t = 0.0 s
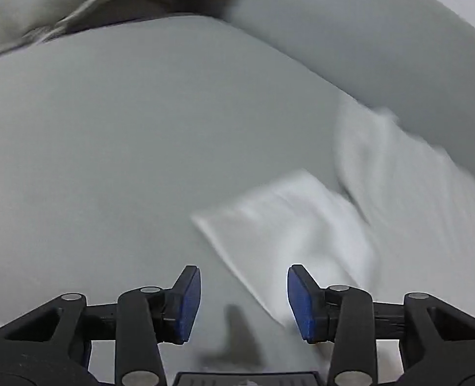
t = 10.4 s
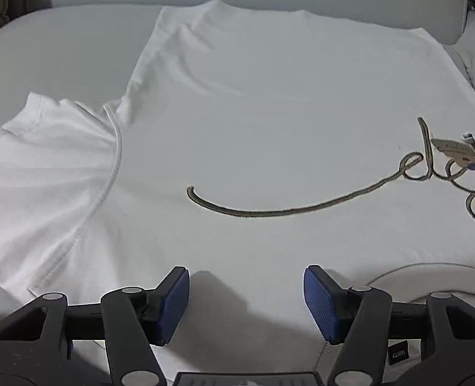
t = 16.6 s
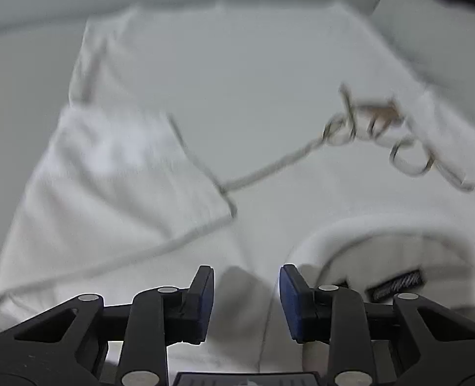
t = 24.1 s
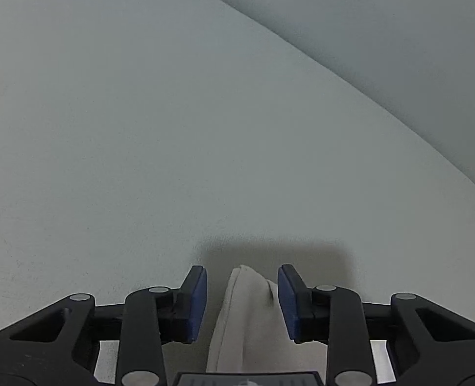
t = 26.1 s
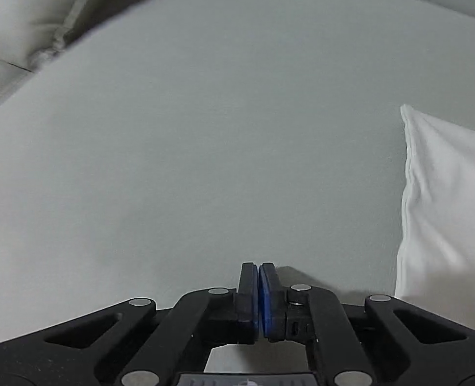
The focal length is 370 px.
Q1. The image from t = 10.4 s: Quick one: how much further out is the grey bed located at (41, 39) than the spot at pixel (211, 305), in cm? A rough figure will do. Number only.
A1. 26

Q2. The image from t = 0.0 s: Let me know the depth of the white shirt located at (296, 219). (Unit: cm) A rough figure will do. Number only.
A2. 32

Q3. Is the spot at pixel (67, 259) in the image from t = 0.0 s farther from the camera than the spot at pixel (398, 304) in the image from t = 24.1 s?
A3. yes

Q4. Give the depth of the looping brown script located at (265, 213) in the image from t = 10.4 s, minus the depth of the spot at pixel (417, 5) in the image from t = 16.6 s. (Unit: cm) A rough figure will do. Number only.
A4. -27

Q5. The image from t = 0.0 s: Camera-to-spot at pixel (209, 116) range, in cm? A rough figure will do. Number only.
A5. 39

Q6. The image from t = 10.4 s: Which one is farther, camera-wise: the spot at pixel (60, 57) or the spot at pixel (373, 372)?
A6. spot at pixel (60, 57)

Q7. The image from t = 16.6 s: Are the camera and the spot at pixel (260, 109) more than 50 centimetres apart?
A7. no

